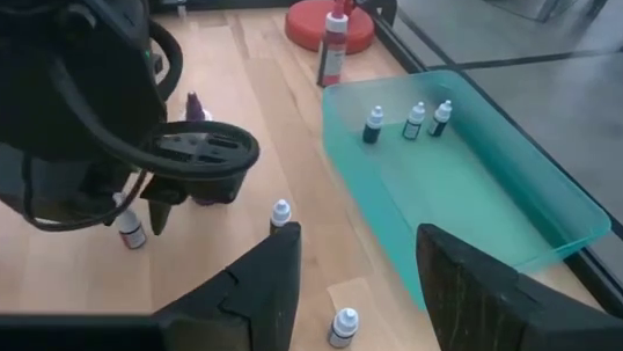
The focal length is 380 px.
Question: Tell me the distance from the viewpoint to the point at <325, 255>.
Answer: approximately 35.0 cm

Question: What distance is the point at <493, 338> from the camera at?
Answer: approximately 6.5 cm

Question: Which is nearer in depth, the point at <116, 280> or the point at <290, 300>?
Answer: the point at <290, 300>

Question: Do you think the point at <477, 45> or the point at <380, 56> is closer to the camera?
Answer: the point at <380, 56>

Question: Find the distance between the point at <195, 66> and the camera.
Answer: approximately 53.5 cm

Question: Any idea how far the point at <493, 338> is from the point at <116, 280>?
Answer: approximately 32.1 cm

